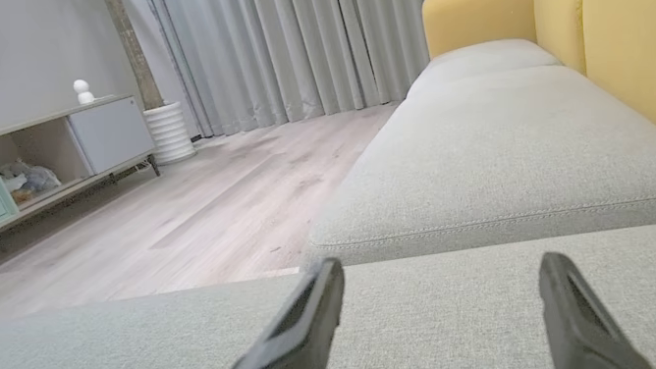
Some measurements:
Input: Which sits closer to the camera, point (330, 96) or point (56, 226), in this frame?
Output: point (56, 226)
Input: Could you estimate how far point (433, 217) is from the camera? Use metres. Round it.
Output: 0.6 m
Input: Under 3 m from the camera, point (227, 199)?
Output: yes
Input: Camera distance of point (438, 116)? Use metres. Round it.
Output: 1.0 m
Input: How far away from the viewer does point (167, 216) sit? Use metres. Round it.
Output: 2.3 m
